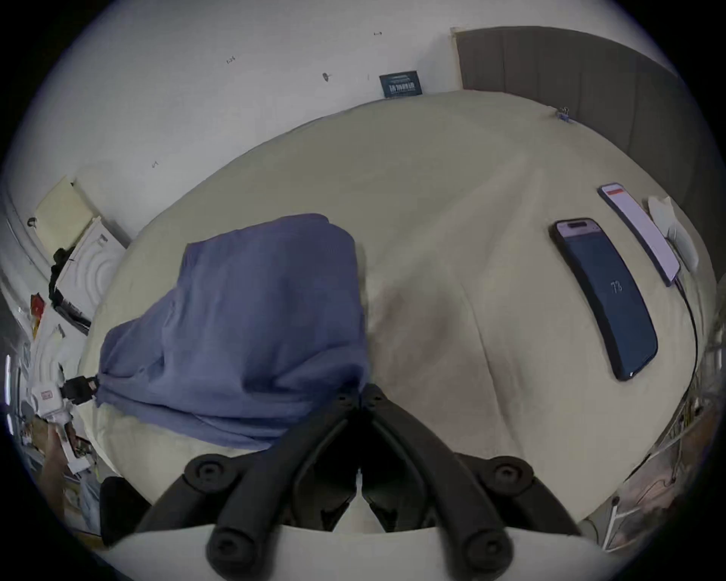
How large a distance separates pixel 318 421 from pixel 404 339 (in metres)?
0.08

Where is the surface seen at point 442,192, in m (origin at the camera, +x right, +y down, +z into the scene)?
(0.082, -0.101, 0.196)

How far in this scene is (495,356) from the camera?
0.11 metres

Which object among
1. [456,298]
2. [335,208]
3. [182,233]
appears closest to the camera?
[456,298]

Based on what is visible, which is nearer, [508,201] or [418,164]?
[508,201]

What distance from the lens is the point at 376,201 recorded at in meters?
0.21

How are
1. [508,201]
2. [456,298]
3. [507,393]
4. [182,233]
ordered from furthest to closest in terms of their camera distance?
[182,233]
[508,201]
[456,298]
[507,393]

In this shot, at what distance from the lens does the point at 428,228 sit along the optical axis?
0.17 metres

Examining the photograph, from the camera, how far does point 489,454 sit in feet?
0.26

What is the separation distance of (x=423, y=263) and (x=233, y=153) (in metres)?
1.11

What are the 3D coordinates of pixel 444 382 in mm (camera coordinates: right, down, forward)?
(46, 52, 109)

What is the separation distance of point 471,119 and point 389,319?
0.44 metres

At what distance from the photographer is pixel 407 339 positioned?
0.424ft

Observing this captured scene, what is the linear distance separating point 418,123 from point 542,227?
340mm

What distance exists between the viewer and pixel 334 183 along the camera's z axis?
0.26 metres

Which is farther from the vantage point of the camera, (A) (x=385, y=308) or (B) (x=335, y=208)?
(B) (x=335, y=208)

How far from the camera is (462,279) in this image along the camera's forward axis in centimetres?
14.1

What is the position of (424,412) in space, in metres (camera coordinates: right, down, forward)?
(0.034, 0.067, 0.103)

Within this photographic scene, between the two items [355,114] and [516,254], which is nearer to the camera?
[516,254]

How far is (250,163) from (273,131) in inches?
16.48

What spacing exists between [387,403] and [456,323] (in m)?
0.07

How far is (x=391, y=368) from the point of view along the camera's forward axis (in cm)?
12.2

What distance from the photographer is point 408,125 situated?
1.109ft
